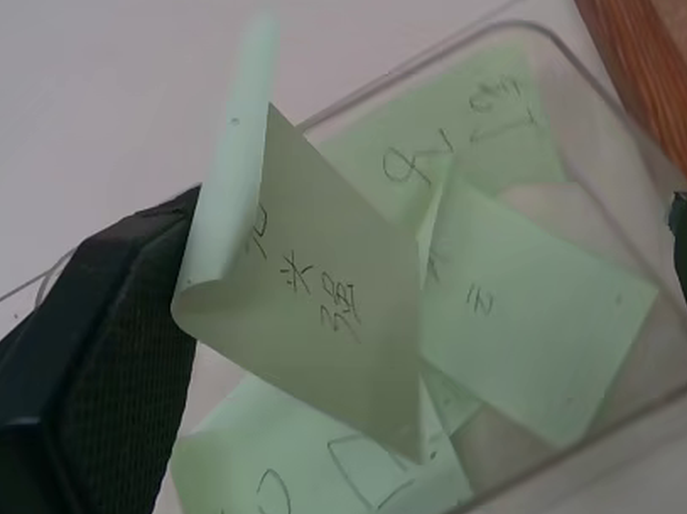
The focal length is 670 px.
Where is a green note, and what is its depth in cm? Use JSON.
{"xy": [532, 322], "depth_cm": 18.1}
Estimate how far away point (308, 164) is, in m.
0.113
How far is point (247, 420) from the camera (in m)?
0.181
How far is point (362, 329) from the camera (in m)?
0.121
